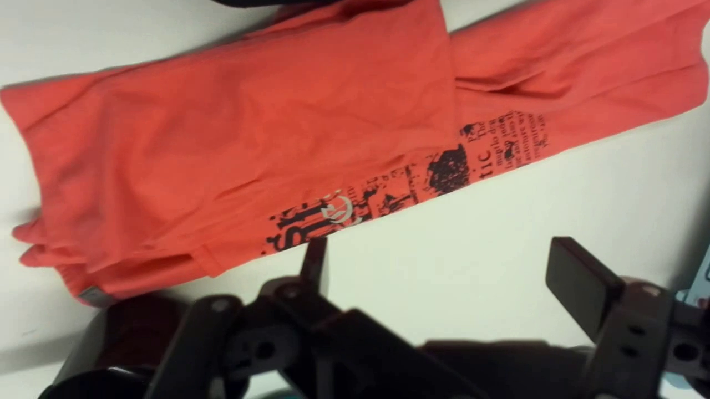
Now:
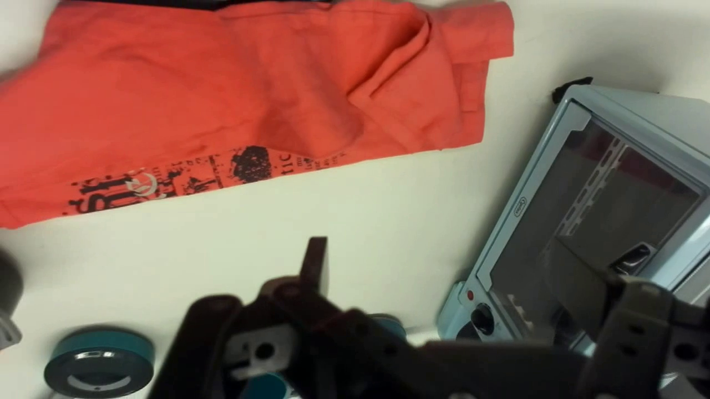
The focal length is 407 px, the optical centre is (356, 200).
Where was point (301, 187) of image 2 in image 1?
[495, 192]
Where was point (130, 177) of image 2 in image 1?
[325, 203]
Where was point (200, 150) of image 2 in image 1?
[397, 161]
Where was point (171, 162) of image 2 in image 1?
[367, 180]
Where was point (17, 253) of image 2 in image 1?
hidden
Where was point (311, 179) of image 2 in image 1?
[507, 181]
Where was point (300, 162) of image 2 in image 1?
[500, 161]
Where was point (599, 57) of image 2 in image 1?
out of view
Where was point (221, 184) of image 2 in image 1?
[416, 199]
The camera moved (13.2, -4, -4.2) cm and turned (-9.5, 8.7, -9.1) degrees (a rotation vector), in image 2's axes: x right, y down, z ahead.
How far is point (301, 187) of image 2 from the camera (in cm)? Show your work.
Match in image 1: (495, 192)
Lens distortion: small
With the camera's turn undone = (495, 192) rotated by (9.5, -8.7, 9.1) degrees = (435, 142)
Parallax in x = 435 − 301 = 134 px
Pixels from centre = 435 − 356 = 79 px
Depth = (focal length × move right − pixels from centre × move ahead) ÷ parallax = (407 × 13.2 − 79 × (-4.2)) ÷ 134 = (5372.4 − (-331.8)) ÷ 134 = 5704.2 ÷ 134 = 42.6 cm
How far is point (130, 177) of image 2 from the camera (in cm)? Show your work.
Match in image 1: (325, 203)
Lens distortion: small
With the camera's turn undone = (325, 203) rotated by (9.5, -8.7, 9.1) degrees = (266, 124)
Parallax in x = 266 − 130 = 136 px
Pixels from centre = 266 − 356 = -90 px
Depth = (focal length × move right − pixels from centre × move ahead) ÷ parallax = (407 × 13.2 − (-90) × (-4.2)) ÷ 136 = (5372.4 − 378) ÷ 136 = 4994.4 ÷ 136 = 36.7 cm
